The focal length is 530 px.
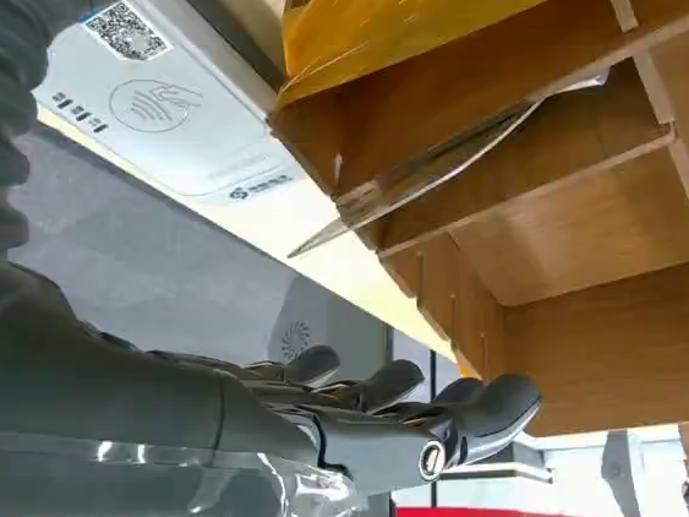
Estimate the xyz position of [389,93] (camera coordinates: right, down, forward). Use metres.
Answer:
(0.016, -0.056, 0.181)

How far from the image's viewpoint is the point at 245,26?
0.206 m

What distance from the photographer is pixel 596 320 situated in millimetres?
222

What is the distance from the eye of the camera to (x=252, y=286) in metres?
2.160

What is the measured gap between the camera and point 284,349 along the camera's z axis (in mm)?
1243

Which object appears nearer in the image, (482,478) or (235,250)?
(235,250)

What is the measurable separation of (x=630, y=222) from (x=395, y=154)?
10.5 cm

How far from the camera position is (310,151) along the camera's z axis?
0.175 meters

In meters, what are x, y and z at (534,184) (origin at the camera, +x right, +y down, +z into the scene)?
(0.056, -0.022, 0.151)

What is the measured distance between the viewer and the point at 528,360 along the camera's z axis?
0.767 feet

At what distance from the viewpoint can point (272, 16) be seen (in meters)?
0.202

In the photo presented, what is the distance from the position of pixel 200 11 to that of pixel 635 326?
21.0 cm

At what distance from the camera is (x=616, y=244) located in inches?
8.27

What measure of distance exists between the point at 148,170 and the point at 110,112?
3.9cm

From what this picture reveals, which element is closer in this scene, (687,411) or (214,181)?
(687,411)

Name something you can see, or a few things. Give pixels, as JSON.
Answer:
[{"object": "thin card", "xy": [449, 161]}]

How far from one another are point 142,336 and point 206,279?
2.597 ft

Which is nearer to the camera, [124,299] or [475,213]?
[475,213]
